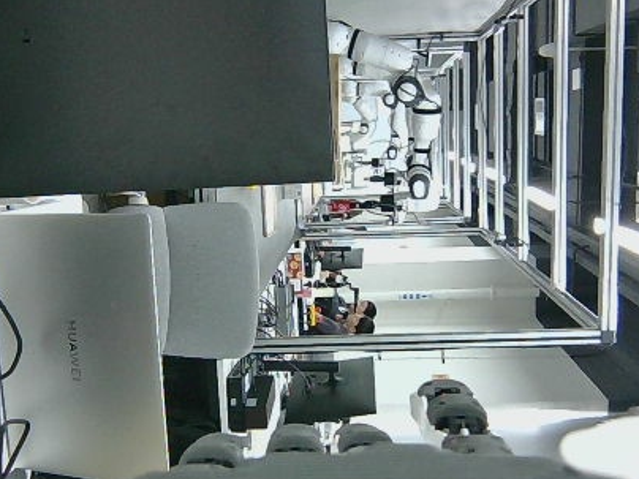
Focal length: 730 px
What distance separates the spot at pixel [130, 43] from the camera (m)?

0.654 meters.

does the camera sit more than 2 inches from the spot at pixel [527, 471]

Yes.

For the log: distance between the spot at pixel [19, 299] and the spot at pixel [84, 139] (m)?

0.216 meters.

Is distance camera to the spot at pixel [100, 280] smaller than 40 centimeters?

No.

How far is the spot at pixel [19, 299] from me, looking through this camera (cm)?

78.5 centimeters.

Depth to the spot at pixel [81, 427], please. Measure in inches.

31.9 inches.

